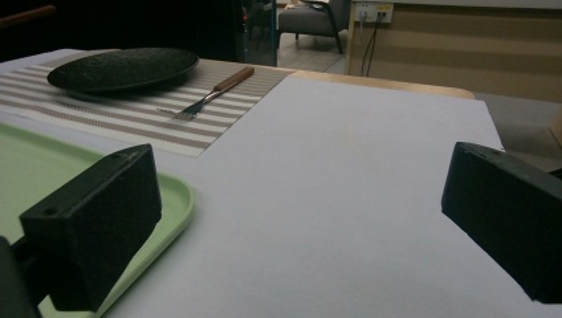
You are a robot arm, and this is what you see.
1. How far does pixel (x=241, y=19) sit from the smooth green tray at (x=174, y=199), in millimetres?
approx. 1568 millimetres
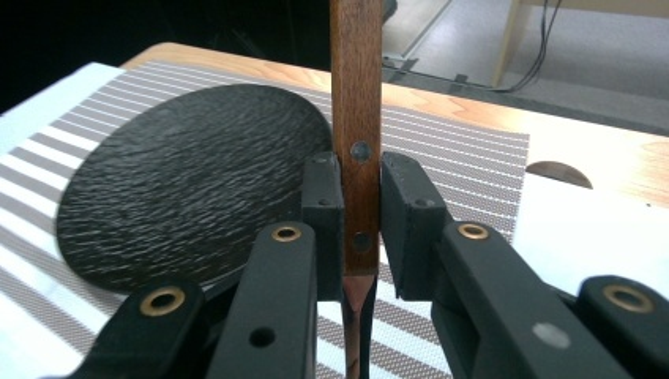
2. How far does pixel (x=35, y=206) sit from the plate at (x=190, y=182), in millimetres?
approx. 137 millimetres
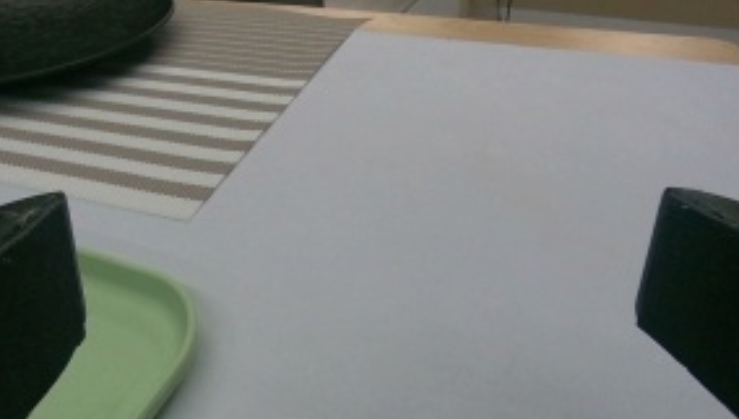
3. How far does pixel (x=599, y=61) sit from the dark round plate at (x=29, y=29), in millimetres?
approx. 429 millimetres
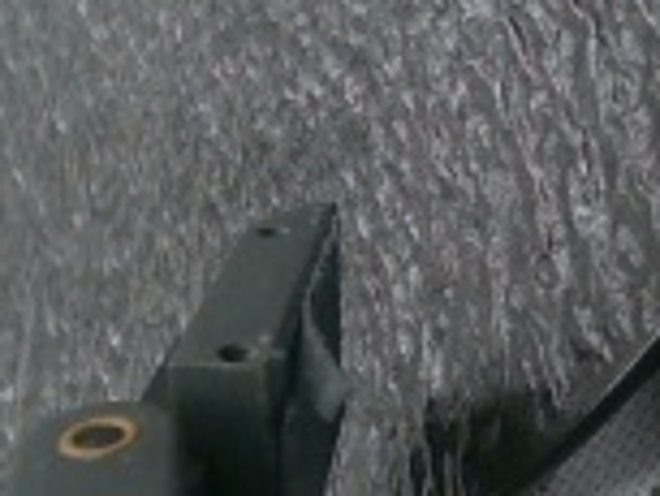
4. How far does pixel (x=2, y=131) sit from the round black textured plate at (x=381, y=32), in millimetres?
approx. 82 millimetres
